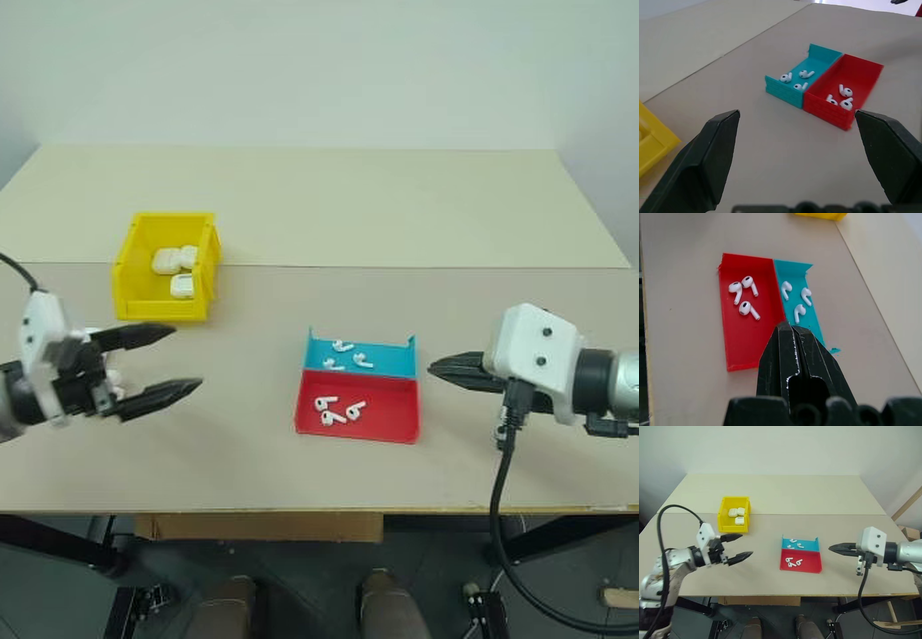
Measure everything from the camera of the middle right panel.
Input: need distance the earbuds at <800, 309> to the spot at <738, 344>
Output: 110 millimetres
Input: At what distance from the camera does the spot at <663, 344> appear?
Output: 192 millimetres
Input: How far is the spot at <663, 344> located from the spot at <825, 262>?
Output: 321 millimetres
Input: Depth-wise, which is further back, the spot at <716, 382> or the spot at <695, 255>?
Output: the spot at <695, 255>
